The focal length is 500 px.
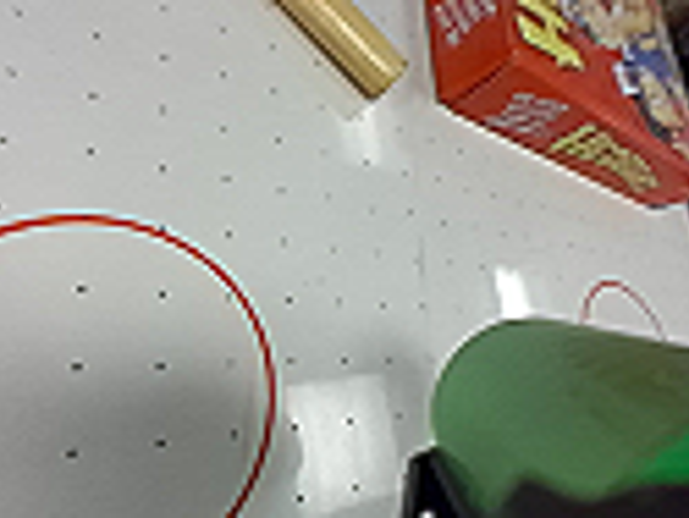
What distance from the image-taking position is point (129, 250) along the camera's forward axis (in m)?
0.18

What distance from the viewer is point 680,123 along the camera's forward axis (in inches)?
16.11

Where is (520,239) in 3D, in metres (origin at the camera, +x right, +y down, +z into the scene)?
(0.114, -0.012, 0.319)

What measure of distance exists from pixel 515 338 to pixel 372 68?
18.3cm

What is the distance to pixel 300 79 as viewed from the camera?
25.5 cm

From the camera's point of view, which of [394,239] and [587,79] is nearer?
[394,239]

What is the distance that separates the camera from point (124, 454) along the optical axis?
0.537ft

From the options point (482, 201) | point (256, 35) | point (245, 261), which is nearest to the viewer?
point (245, 261)

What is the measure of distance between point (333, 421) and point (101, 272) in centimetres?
10.6

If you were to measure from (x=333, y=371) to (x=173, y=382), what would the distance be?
6.6 centimetres

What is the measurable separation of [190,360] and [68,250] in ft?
0.18

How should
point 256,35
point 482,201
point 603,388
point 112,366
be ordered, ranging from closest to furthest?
point 603,388, point 112,366, point 256,35, point 482,201

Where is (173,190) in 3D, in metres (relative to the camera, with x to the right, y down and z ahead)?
(-0.067, -0.027, 0.199)

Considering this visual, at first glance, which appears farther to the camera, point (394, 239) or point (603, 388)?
point (394, 239)

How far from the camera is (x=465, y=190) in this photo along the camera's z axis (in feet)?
1.00

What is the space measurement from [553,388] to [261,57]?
208 mm

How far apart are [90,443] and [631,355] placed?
0.15 meters

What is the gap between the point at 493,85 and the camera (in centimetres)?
29.6

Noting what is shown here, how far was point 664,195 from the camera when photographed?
1.396 ft

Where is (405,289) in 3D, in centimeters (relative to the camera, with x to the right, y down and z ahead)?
(3.1, 1.5, 25.1)

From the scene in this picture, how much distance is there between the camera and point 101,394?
6.51 inches

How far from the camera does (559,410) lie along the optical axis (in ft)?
0.32
